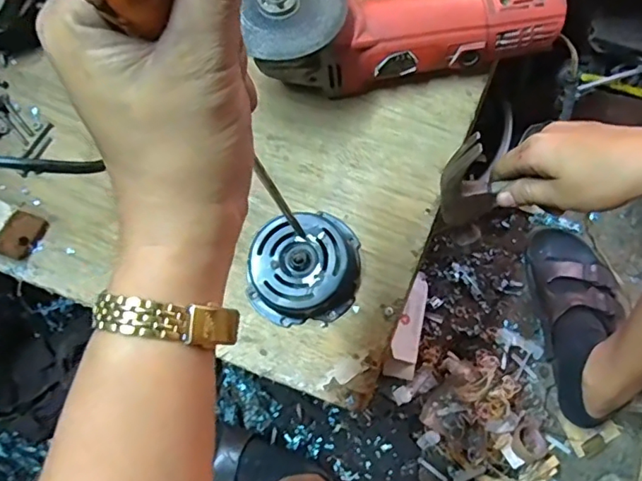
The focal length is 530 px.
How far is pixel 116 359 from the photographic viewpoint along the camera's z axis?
0.181 meters

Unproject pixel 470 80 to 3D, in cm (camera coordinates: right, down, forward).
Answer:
(13.4, -14.4, 46.5)

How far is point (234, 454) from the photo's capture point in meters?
0.596

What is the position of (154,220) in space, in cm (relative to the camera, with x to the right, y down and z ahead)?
(-5.6, -0.7, 19.1)

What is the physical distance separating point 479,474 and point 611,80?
0.539 metres

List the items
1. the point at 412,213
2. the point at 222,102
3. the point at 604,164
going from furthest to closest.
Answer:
the point at 412,213
the point at 604,164
the point at 222,102

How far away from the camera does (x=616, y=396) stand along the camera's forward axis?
553 millimetres

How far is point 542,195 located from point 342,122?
185 mm

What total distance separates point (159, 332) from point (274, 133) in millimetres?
311

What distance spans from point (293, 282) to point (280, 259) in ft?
0.068

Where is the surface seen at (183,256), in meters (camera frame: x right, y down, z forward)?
(-0.046, 0.005, 0.189)

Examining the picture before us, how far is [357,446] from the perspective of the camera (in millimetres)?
678

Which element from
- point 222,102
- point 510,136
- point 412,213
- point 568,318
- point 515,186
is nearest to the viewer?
point 222,102

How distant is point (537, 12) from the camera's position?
42.1 centimetres

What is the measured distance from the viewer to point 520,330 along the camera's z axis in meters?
0.704

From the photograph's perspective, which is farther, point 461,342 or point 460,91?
point 461,342

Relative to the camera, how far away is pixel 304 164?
460 millimetres

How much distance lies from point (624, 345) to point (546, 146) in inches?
11.47

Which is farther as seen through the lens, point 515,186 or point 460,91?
point 460,91

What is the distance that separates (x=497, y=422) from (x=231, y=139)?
0.582 m

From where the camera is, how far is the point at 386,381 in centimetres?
70.8

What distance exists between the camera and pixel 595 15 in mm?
703

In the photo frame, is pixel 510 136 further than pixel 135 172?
Yes
